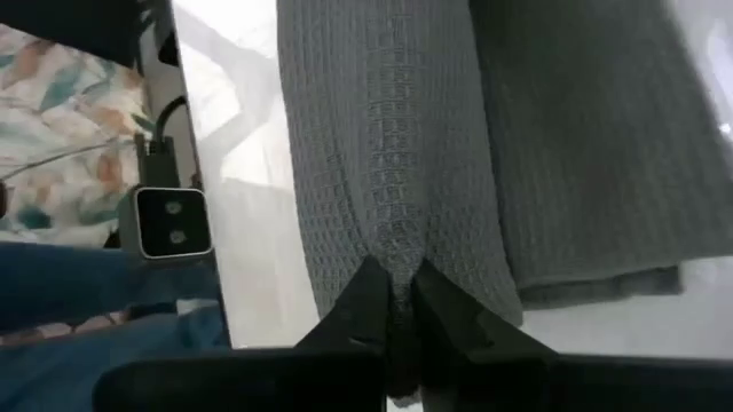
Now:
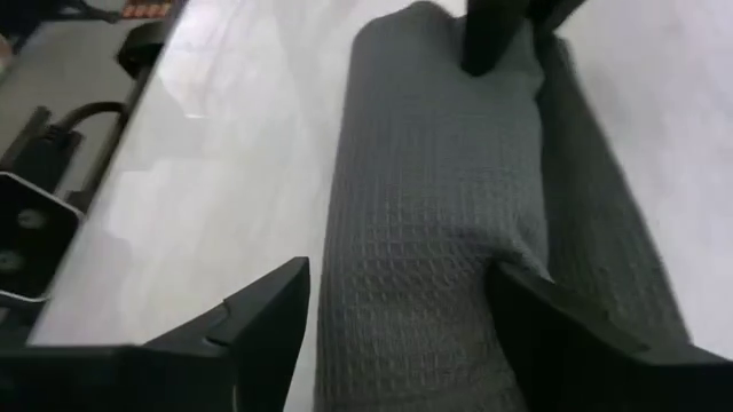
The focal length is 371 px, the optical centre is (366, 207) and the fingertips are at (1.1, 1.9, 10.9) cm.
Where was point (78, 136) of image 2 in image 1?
[170, 139]
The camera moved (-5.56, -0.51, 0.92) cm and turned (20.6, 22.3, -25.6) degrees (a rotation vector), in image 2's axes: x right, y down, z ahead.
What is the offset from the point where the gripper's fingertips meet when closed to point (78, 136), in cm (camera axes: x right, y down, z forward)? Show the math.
In image 1: (170, 139)
Lens distortion: small
With the camera's turn undone = (170, 139) rotated by (-20.6, -22.3, 25.6) degrees = (-14, 132)
Disparity in x = -14 - 78 = -92 px
Pixels from centre = -14 - 366 = -380 px
Depth = (focal length · move right - pixels from centre · move ahead) / disparity = (371 · (-5.56) - (-380) · 0.92) / (-92) = (-2062.76 - (-349.6)) / (-92) = -1713.16 / (-92) = 18.6 cm
Right of the camera ≈ -14.6 cm
Down from the camera ≈ -3.6 cm
From the fingertips = (right, down, depth) - fingertips = (-14.6, -3.6, 18.6) - (1.1, 1.9, 10.9) = (-15.7, -5.5, 7.7) cm
Between the fingers? no
